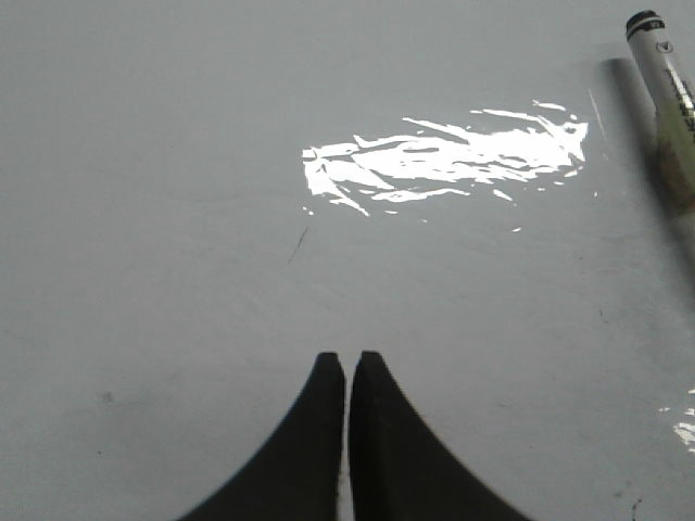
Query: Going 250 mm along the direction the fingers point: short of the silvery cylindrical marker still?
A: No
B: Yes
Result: A
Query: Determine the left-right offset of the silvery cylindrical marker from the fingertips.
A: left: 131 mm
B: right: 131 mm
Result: B
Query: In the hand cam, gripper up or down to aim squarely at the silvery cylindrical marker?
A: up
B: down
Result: A
